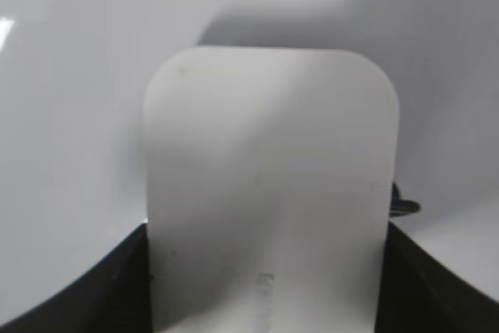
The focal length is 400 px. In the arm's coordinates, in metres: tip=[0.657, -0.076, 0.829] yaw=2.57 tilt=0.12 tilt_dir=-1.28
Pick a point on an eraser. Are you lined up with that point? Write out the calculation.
Eraser: pixel (266, 185)
Where the gripper would land: (262, 246)
Error right in the picture ~ 0.002 m
Error up in the picture ~ 0.027 m
Picture right, in the arm's axes = (cos(yaw), sin(yaw)) = (cos(2.57), sin(2.57)) = (-0.841, 0.541)
Picture up, in the arm's axes = (-sin(yaw), cos(yaw)) = (-0.541, -0.841)
Move = error right * picture right + error up * picture up = 0.002 * (-0.841, 0.541) + 0.027 * (-0.541, -0.841) = (-0.016, -0.022) m
Target = tip + move = (0.657, -0.076) + (-0.016, -0.022) = (0.641, -0.098) m
Length of the move = sqrt((-0.016)**2 + (-0.022)**2) = 0.027 m
Lined up (within 0.02 m)? 0.027 >= 0.02, so no
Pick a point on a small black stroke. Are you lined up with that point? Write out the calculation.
Small black stroke: pixel (403, 203)
Where the gripper would land: (262, 246)
Error right in the picture ~ 0.051 m
Error up in the picture ~ -0.003 m
Picture right, in the arm's axes = (cos(yaw), sin(yaw)) = (cos(2.57), sin(2.57)) = (-0.841, 0.541)
Picture up, in the arm's axes = (-sin(yaw), cos(yaw)) = (-0.541, -0.841)
Move = error right * picture right + error up * picture up = 0.051 * (-0.841, 0.541) + (-0.003) * (-0.541, -0.841) = (-0.041, 0.030) m
Target = tip + move = (0.657, -0.076) + (-0.041, 0.030) = (0.616, -0.046) m
Length of the move = sqrt((-0.041)**2 + 0.030**2) = 0.051 m
Lined up (within 0.02 m)? 0.051 >= 0.02, so no
